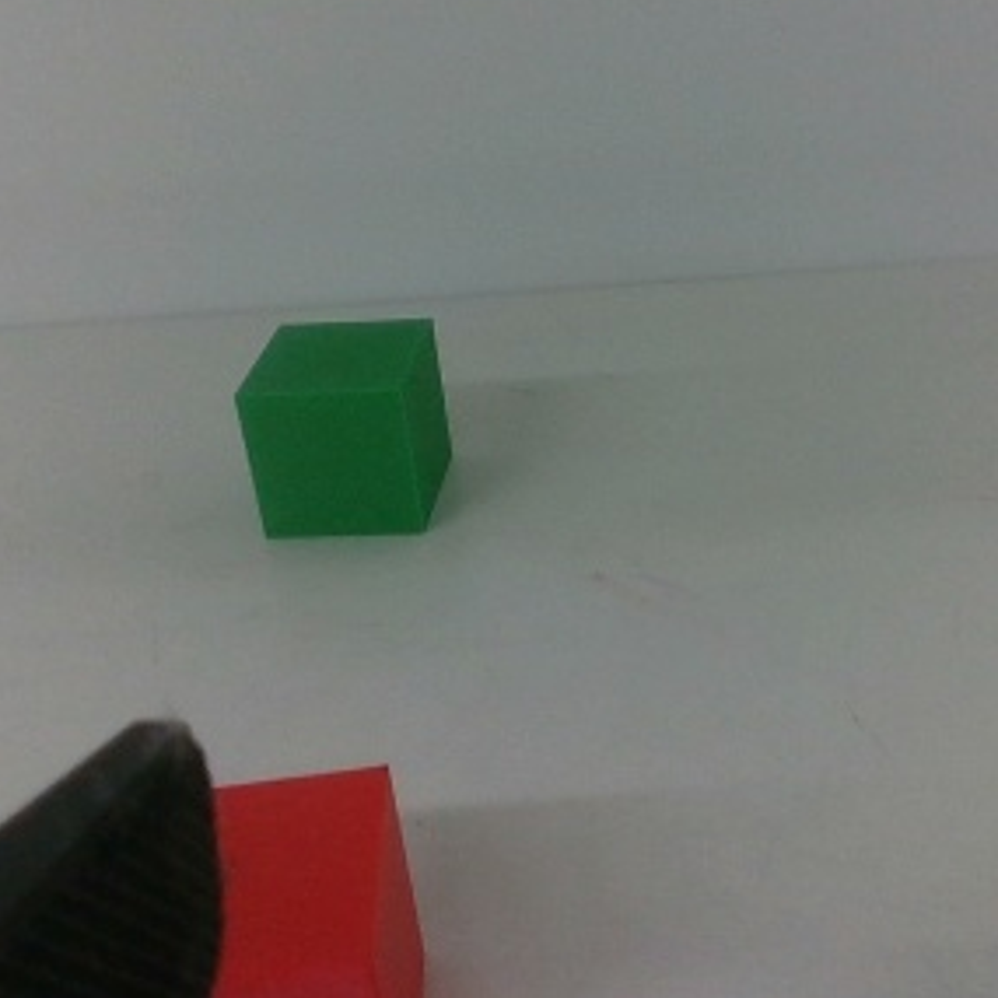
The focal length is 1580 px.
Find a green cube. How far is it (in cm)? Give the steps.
Pixel: (344, 432)
Edge pixels: (339, 322), (348, 539)
Apparent size = √((348 - 339)² + (539 - 322)²) = 217 px
True size ≈ 7.0 cm
Depth = focal length × true size / apparent size = 1580 × 7.0 / 217 = 51.0 cm
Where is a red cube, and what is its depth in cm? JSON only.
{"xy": [309, 898], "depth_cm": 27.0}
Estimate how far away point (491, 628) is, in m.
0.434
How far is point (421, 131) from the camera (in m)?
0.624
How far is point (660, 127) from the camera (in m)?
0.622
